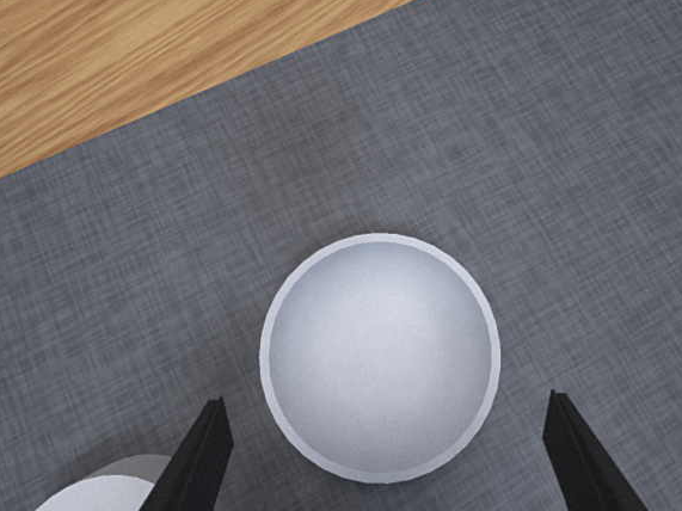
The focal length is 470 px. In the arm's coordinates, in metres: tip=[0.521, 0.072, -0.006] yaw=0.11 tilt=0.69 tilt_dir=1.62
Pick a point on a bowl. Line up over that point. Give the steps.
Bowl: at (380, 358)
Where the gripper would land, going straight down: (377, 387)
Error right in the image ≈ 0.001 m
Error up in the image ≈ 0.010 m
Image right, in the arm's axes = (cos(yaw), sin(yaw)) = (cos(0.11), sin(0.11)) = (0.994, 0.110)
Image up, in the arm's axes = (-sin(yaw), cos(yaw)) = (-0.110, 0.994)
Move = error right · image right + error up · image up = 0.001 · (0.994, 0.110) + 0.010 · (-0.110, 0.994) = (0.000, 0.010) m
New position = tip + move = (0.521, 0.072) + (0.000, 0.010) = (0.521, 0.082) m
Distance to move = √(0.000² + 0.010²) = 0.010 m
Lined up before the move (within 0.02 m)? 0.010 < 0.02, so yes
